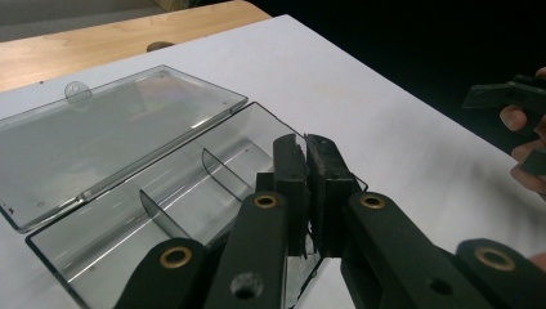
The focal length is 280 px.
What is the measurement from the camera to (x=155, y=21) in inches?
16.18

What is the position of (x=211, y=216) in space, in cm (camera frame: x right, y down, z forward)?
(-4.8, 4.9, 21.9)

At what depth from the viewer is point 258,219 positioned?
67 millimetres

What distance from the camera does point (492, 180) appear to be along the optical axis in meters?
0.361

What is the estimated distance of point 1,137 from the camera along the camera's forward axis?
0.690ft

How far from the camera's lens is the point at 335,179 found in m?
0.078

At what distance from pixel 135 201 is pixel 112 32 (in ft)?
0.924

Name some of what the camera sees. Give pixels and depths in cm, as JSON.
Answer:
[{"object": "dividers", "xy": [219, 170], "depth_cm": 23.3}]

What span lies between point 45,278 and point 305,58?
15.25 inches

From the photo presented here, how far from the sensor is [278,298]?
1.86 inches

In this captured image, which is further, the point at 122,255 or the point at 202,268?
the point at 122,255

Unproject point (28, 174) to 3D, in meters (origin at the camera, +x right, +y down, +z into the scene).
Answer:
(-0.174, 0.014, 0.197)

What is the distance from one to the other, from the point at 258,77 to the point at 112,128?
183 mm

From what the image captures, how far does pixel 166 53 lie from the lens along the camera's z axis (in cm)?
33.7

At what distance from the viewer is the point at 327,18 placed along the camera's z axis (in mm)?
862

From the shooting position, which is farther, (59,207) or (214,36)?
(214,36)

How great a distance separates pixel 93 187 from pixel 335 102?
29.6 cm

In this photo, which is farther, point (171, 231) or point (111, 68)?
point (111, 68)
